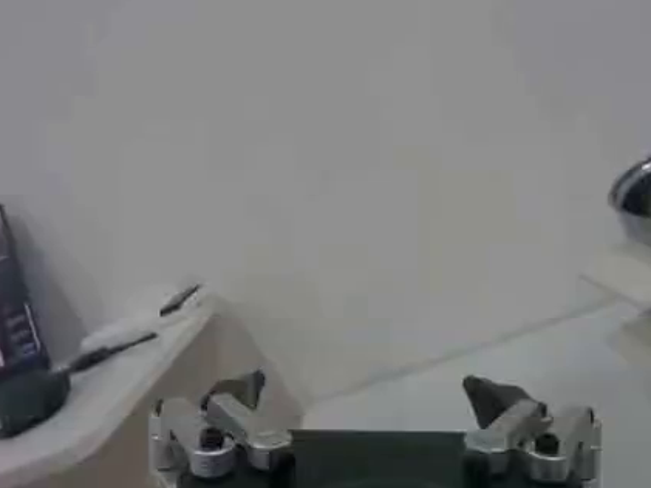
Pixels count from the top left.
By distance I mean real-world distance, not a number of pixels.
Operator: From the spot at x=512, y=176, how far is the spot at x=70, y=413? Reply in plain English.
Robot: That's roughly 568 millimeters.
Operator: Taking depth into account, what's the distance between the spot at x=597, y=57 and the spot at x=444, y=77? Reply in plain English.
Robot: Straight line: 179 millimeters.
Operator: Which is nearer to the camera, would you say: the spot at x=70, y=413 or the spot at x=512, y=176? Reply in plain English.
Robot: That would be the spot at x=70, y=413.
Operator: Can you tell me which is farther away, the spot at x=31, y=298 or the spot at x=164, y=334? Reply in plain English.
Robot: the spot at x=31, y=298
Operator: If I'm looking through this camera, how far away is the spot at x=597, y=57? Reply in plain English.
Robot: Somewhere near 598 millimeters.
